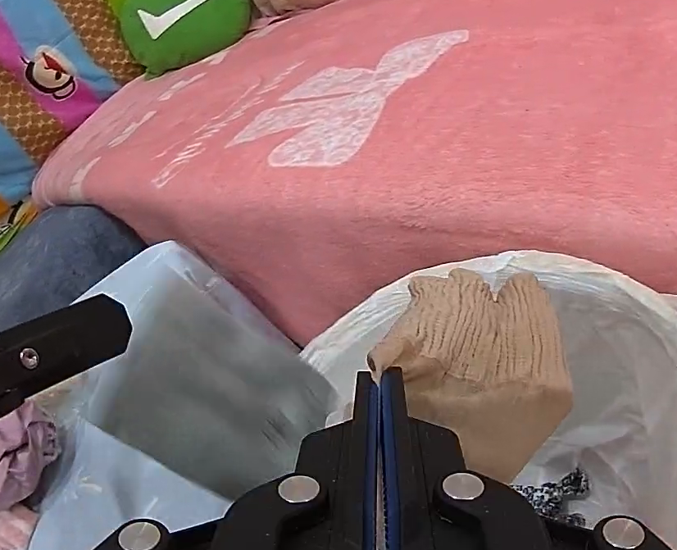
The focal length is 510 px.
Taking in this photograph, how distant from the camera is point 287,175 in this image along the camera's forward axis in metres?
0.45

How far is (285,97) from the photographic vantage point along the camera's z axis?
621 mm

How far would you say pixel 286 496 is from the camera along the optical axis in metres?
0.08

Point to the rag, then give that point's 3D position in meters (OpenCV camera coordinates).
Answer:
(1, 470), at (-0.264, 0.150, 0.309)

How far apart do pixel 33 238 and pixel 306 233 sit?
0.82 metres

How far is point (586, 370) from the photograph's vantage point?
309 millimetres

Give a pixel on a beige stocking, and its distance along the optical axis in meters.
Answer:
[484,364], 0.142 meters

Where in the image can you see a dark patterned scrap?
(554, 491)

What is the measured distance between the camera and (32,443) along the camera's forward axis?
33.0 centimetres

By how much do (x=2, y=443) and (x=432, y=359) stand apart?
359 mm

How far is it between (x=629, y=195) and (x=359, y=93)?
341 millimetres

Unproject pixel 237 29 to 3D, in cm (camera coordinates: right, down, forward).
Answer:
(-26.9, -62.5, 117.8)

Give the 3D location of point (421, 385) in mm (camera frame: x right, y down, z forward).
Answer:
(23, 31, 140)

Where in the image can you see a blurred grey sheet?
(214, 397)

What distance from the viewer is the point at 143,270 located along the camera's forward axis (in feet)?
1.81

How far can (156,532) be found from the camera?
7.0cm

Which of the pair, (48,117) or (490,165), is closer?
(490,165)

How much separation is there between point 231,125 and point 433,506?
2.033 feet

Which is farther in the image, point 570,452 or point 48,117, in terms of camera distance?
point 48,117

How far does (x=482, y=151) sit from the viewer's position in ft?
1.15
